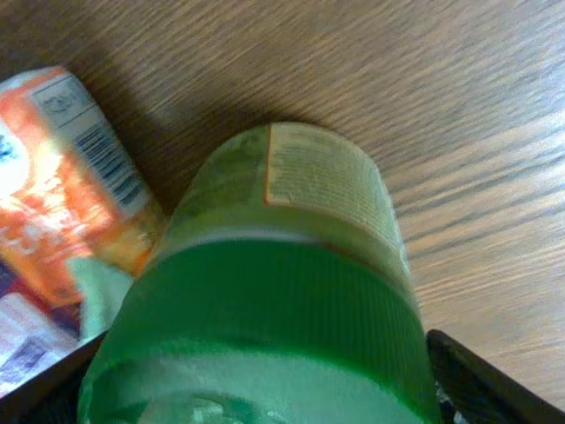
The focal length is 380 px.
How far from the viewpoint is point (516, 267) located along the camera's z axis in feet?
0.463

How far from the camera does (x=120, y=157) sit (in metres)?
0.123

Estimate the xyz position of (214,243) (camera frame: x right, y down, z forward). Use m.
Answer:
(-0.014, 0.006, 0.077)

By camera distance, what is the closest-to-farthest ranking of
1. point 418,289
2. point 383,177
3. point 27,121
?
point 27,121, point 383,177, point 418,289

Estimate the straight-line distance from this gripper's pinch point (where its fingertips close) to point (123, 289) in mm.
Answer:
66

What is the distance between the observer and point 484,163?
0.395 ft

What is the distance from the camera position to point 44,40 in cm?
11.3

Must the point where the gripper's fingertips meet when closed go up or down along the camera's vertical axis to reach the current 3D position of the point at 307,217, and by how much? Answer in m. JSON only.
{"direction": "up", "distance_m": 0.033}

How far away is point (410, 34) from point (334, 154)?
0.122ft

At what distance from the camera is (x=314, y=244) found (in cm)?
7.7

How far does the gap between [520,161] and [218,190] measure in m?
0.093

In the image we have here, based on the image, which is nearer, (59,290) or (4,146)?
(4,146)

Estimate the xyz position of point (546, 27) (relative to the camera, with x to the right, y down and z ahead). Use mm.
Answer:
(67, -47, 99)

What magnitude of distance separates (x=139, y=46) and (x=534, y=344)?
0.188m

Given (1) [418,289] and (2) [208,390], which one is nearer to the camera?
(2) [208,390]

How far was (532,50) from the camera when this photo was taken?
10.2 cm

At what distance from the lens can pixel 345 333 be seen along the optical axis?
0.064 meters

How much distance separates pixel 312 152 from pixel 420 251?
6.2 centimetres

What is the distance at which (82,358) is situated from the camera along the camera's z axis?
0.076m

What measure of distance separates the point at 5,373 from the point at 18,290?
0.028m

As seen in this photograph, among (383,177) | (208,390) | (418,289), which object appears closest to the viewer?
(208,390)

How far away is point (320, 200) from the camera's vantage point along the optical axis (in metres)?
0.091

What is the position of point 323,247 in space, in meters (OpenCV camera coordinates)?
(0.008, 0.007, 0.077)

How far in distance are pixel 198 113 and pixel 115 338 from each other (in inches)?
3.00

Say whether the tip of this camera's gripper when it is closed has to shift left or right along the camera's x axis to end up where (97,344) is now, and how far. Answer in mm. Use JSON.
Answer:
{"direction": "left", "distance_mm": 37}

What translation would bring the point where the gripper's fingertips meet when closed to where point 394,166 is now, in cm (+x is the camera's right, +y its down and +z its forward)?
(3.9, -4.9, 2.9)

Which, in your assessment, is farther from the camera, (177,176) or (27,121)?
(177,176)
